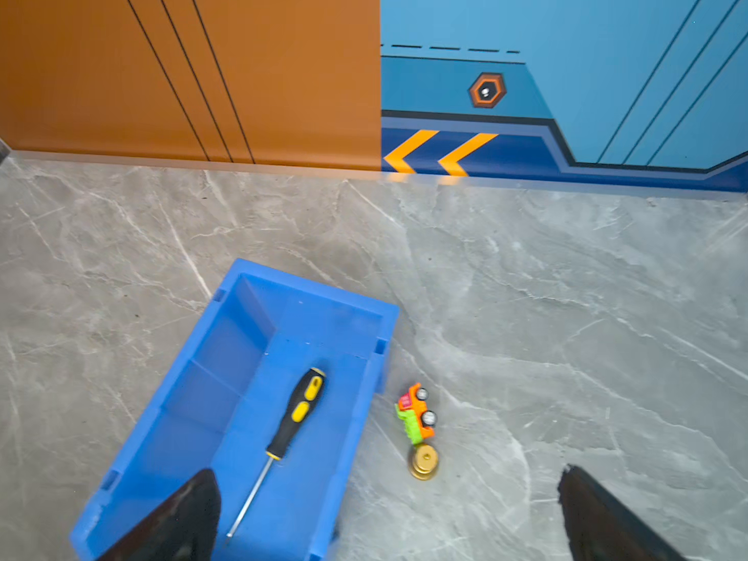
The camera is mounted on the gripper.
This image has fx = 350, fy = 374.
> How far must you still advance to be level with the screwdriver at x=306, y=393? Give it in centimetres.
19.4 cm.
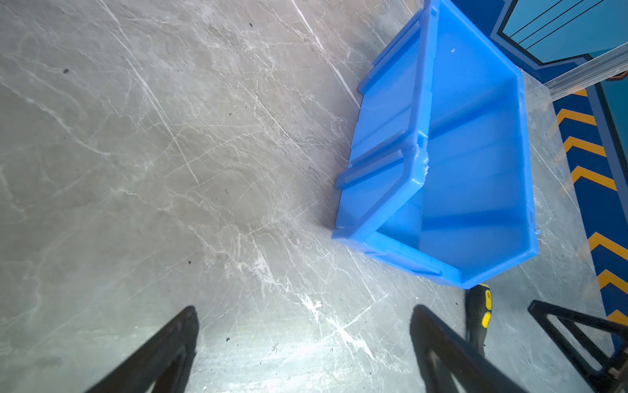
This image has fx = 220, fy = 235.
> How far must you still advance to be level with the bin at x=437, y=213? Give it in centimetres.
17.6 cm.
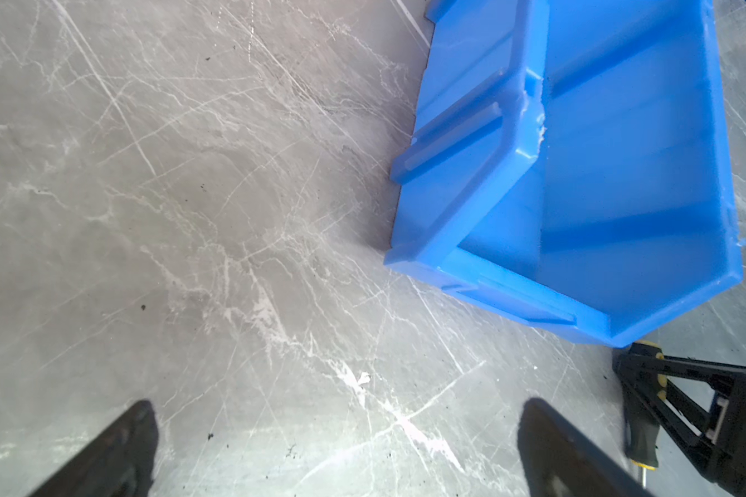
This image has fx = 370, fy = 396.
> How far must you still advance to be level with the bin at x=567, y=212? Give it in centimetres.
18.5 cm.
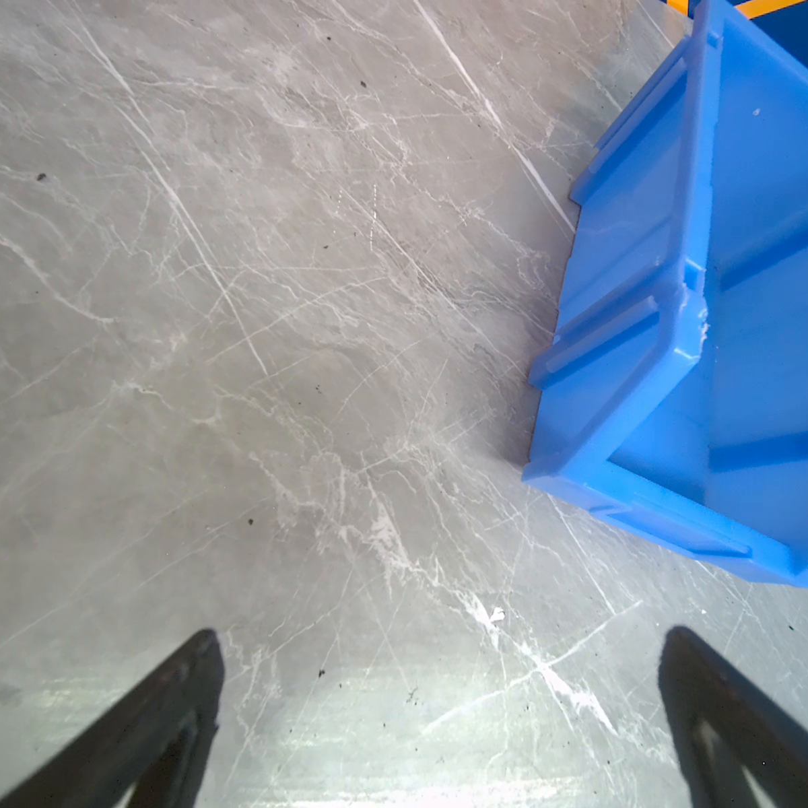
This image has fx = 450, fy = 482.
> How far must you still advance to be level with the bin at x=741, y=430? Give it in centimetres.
17.9 cm.
